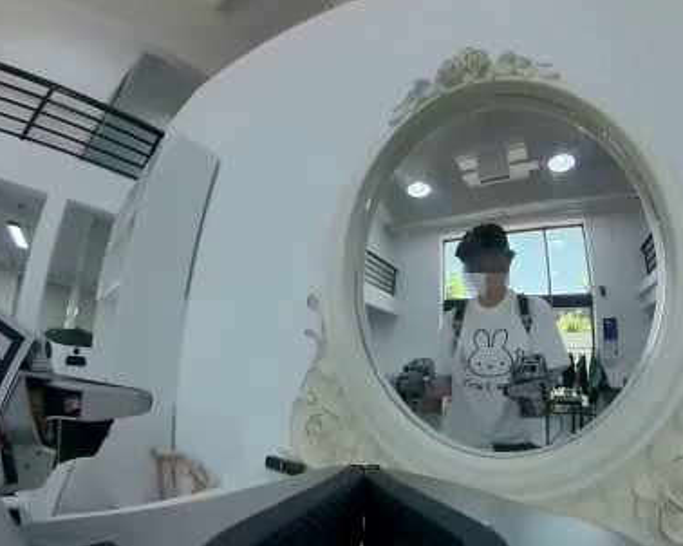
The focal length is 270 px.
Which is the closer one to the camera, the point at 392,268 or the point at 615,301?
the point at 615,301

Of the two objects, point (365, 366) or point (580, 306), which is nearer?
point (580, 306)

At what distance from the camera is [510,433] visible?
25.2 cm

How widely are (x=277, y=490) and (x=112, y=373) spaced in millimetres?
1011

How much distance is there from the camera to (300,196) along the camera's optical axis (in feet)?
2.139

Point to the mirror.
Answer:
(510, 299)

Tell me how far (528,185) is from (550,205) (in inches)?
1.79

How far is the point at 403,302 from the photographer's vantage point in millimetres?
402

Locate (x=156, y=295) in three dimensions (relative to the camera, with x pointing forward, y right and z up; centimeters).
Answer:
(89.9, -67.1, -5.9)

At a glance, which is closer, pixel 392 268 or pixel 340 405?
pixel 340 405

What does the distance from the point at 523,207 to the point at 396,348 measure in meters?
0.273

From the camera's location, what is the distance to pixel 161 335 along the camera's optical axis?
88.6cm

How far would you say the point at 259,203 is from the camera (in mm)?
783

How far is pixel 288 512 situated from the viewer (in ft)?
0.201

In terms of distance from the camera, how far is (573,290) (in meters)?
0.267

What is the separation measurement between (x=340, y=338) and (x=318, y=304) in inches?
3.19

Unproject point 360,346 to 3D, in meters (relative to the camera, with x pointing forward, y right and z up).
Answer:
(0.408, 0.029, -0.112)

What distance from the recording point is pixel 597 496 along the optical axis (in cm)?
15.1
